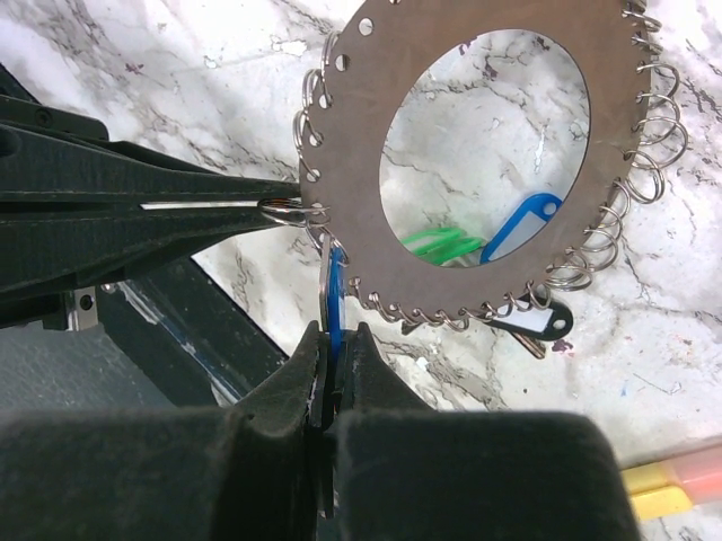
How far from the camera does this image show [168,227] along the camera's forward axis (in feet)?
0.414

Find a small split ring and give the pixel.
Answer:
(283, 210)

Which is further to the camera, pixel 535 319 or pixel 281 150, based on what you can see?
pixel 281 150

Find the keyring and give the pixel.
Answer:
[361, 148]

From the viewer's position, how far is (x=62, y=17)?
0.894 feet

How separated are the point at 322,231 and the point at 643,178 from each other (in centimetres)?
14.0

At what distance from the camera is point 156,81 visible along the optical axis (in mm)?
262

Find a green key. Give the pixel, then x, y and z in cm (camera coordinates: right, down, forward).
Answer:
(440, 241), at (3.7, -1.5, 21.4)

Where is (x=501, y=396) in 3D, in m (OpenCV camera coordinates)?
(0.076, 0.068, 0.246)

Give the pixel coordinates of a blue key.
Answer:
(335, 295)

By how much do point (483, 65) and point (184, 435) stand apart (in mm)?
202

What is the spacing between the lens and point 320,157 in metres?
0.137

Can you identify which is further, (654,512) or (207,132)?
(207,132)

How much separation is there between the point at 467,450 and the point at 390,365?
0.789 feet

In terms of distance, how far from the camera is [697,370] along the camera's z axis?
202 mm

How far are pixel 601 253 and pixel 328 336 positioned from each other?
143 millimetres

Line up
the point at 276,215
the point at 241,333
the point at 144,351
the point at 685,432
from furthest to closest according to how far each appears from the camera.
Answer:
the point at 144,351
the point at 241,333
the point at 685,432
the point at 276,215

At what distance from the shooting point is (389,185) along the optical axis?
9.00 inches

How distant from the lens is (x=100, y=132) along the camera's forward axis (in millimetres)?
166

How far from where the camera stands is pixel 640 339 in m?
0.207

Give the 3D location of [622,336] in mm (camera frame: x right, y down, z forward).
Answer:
(123, 30, 210)
